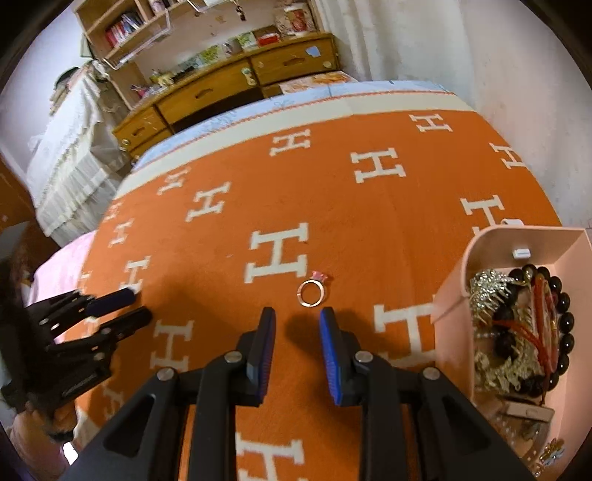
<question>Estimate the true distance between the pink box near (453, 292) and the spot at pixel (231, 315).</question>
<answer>That's roughly 13.5 cm.</answer>
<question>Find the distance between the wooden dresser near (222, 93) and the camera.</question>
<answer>Approximately 75.6 cm.</answer>
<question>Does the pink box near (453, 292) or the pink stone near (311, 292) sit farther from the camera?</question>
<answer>Probably the pink stone.</answer>
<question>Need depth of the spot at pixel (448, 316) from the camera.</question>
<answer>About 8.7 cm.</answer>
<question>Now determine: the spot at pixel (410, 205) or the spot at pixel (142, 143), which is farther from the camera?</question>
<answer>The spot at pixel (142, 143) is deeper.</answer>
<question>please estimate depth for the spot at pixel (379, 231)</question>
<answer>The camera is 15.1 cm from the spot at pixel (379, 231).</answer>
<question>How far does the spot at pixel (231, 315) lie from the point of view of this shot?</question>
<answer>Its depth is about 14.9 cm.</answer>
